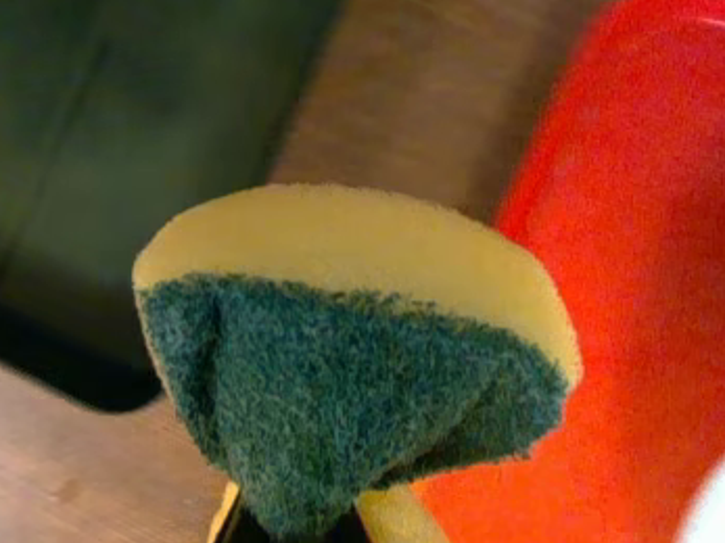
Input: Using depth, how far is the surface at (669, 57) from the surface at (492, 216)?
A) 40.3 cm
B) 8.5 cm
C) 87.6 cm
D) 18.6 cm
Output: B
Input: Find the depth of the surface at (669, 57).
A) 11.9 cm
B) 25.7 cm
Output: B
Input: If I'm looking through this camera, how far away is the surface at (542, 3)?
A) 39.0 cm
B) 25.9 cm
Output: B
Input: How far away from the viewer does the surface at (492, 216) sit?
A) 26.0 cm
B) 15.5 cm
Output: A
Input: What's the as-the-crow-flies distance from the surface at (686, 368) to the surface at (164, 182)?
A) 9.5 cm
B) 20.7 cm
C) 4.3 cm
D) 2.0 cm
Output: B
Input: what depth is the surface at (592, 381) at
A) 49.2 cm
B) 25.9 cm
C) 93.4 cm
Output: B
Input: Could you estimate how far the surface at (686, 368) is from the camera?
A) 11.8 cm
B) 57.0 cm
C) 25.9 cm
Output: C
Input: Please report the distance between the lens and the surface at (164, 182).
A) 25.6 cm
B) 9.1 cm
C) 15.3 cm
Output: A
